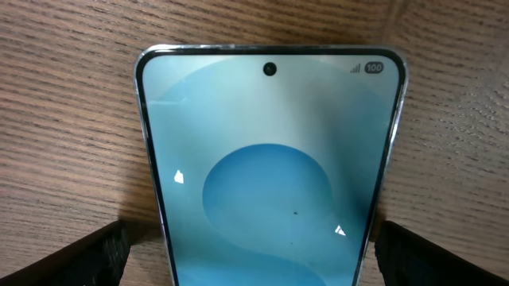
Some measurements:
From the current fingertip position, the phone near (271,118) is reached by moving 0.6 centimeters to the right, 4.6 centimeters up and 0.2 centimeters back.
